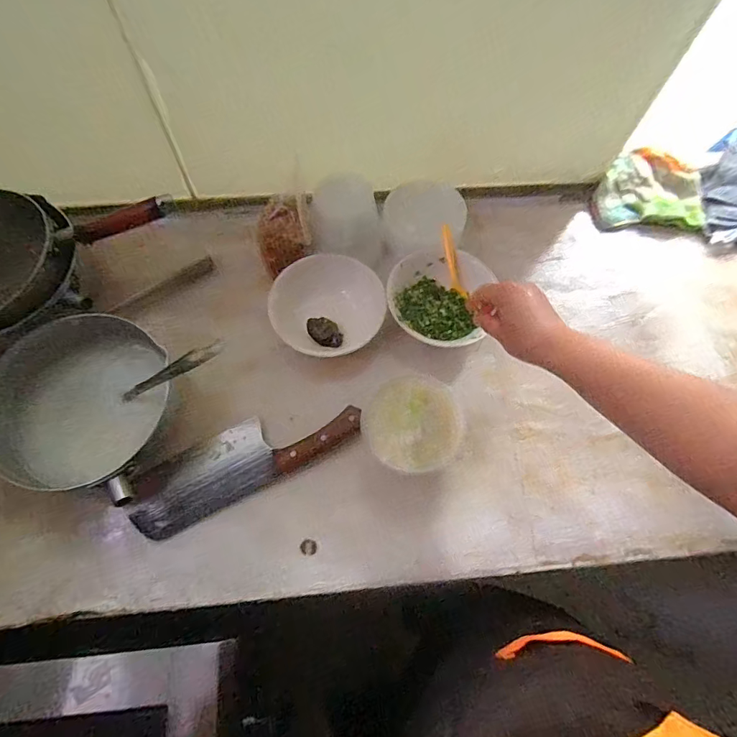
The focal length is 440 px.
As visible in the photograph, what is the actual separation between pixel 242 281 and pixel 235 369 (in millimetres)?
134

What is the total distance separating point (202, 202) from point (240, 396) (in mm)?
302

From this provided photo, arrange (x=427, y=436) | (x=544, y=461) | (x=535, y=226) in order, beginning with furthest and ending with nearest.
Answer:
(x=535, y=226)
(x=544, y=461)
(x=427, y=436)

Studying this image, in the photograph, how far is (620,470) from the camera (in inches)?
20.95

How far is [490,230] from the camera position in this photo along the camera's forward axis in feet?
2.135

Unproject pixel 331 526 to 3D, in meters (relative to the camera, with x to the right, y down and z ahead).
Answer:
(-0.042, 0.178, 0.497)

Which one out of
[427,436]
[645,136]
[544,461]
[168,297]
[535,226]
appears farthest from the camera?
[645,136]

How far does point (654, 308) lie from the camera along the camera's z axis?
0.614 metres

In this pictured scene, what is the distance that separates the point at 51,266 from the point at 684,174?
88.0 centimetres

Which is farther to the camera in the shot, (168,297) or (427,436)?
(168,297)

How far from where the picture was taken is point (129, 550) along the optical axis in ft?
1.561

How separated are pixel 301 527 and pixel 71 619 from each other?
24.9 cm

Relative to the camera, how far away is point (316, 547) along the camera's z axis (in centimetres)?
49.1

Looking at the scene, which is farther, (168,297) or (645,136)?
(645,136)

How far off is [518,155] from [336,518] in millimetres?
593

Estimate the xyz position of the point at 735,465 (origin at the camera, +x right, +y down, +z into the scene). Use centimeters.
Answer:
(26.3, 6.9, 31.7)

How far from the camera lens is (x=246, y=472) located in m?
0.509

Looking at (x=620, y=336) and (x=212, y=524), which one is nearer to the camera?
(x=212, y=524)

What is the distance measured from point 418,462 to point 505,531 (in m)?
0.141

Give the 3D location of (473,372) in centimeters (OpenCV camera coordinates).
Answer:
(13.6, 0.5, 56.9)

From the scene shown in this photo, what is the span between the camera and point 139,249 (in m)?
0.579

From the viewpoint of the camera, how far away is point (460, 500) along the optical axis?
514 millimetres

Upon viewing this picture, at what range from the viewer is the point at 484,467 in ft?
1.731
